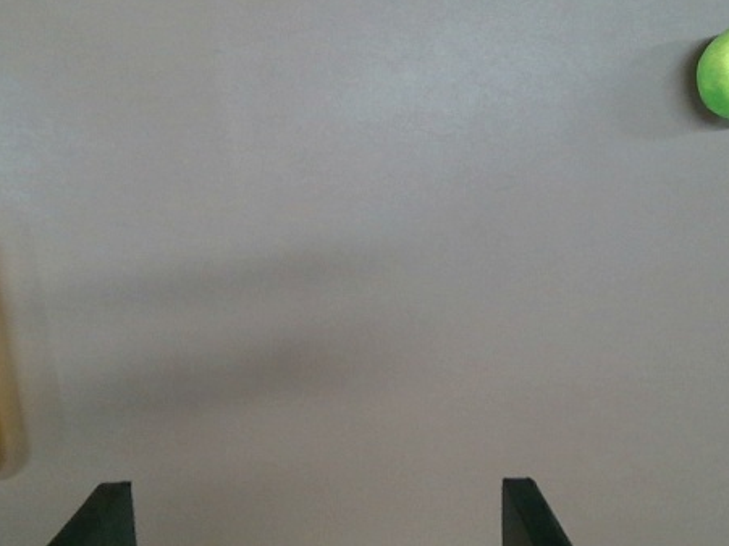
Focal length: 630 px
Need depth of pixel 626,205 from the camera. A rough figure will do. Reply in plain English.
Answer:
About 23 in.
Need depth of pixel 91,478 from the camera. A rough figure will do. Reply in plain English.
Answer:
About 25 in.
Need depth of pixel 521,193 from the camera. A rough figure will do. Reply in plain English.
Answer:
About 23 in.
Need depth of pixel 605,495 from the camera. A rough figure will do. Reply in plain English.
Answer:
About 25 in.
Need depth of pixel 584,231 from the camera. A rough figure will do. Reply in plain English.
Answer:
About 23 in.
